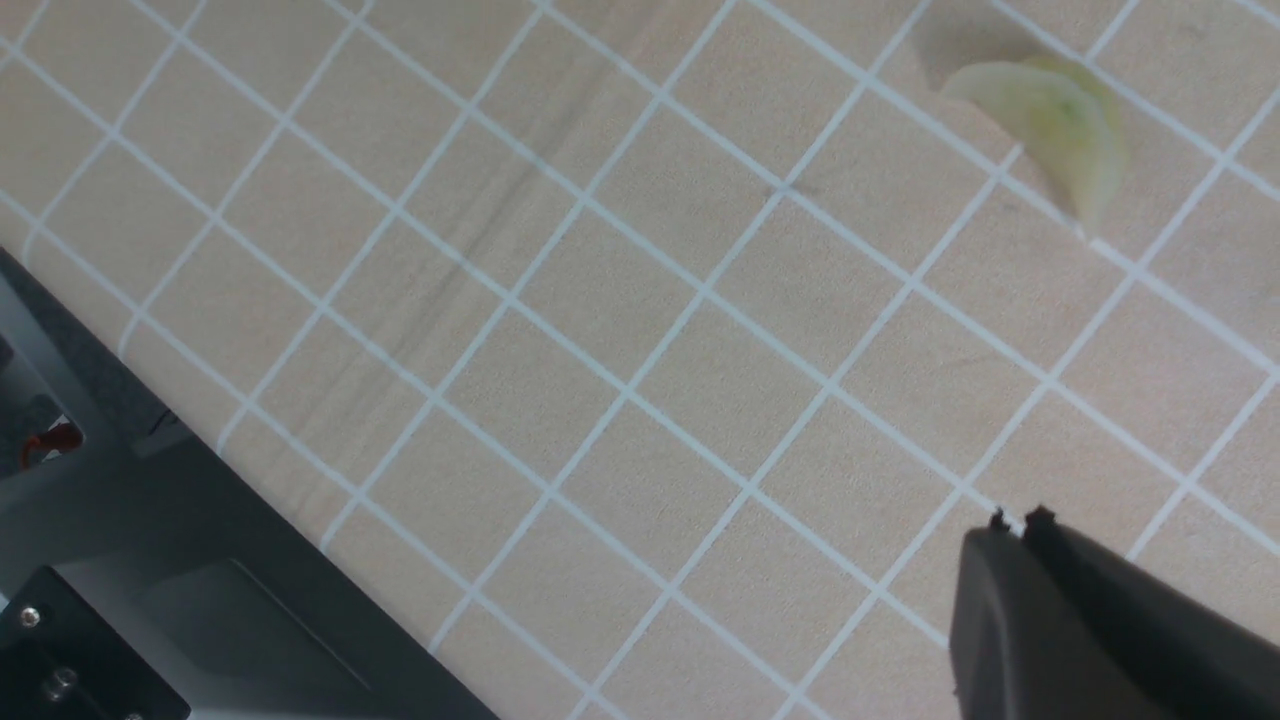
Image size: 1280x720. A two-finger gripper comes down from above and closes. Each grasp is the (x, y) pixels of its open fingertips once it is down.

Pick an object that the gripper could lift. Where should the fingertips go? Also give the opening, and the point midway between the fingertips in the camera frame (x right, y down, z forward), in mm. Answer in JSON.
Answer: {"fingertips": [[979, 193], [1125, 73]], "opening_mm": 53, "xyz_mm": [114, -70, 264]}

